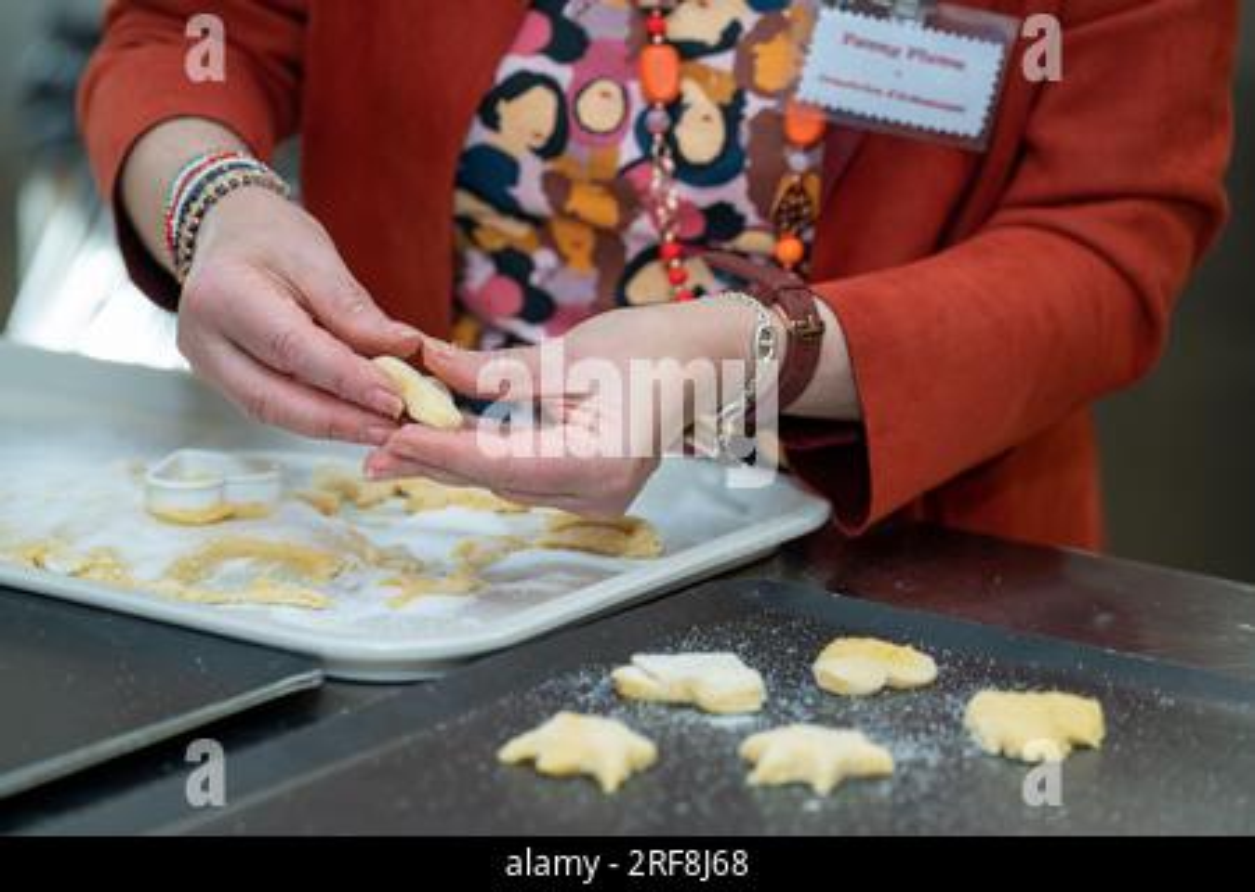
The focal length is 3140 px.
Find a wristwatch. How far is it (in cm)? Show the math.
Position in the image: (790, 310)
Endpoints: (737, 255), (812, 377)
Span in the image = √((812 − 737)² + (377 − 255)²) = 143 px
Physical span ≈ 6.2 cm
Distance = focal length × physical span / span in the image = 3140 × 6.2 / 143 = 136.1 cm
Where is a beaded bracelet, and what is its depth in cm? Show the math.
Position in the image: (207, 193)
Endpoints: (165, 241), (252, 157)
Span in the image = √((252 − 165)² + (241 − 157)²) = 121 px
Physical span ≈ 5.4 cm
Distance = focal length × physical span / span in the image = 3140 × 5.4 / 121 = 140.1 cm
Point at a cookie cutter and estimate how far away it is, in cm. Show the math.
Position in the image: (213, 486)
Endpoints: (146, 489), (283, 483)
Span in the image = √((283 − 146)² + (489 − 483)²) = 137 px
Physical span ≈ 5.9 cm
Distance = focal length × physical span / span in the image = 3140 × 5.9 / 137 = 135.2 cm
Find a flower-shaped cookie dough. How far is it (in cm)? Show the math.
Position in the image: (584, 748)
Endpoints: (506, 745), (656, 754)
Span in the image = √((656 − 506)² + (754 − 745)²) = 150 px
Physical span ≈ 5.1 cm
Distance = focal length × physical span / span in the image = 3140 × 5.1 / 150 = 106.8 cm
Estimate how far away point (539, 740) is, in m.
1.07
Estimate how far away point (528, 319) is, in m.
1.54
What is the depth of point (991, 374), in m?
1.40
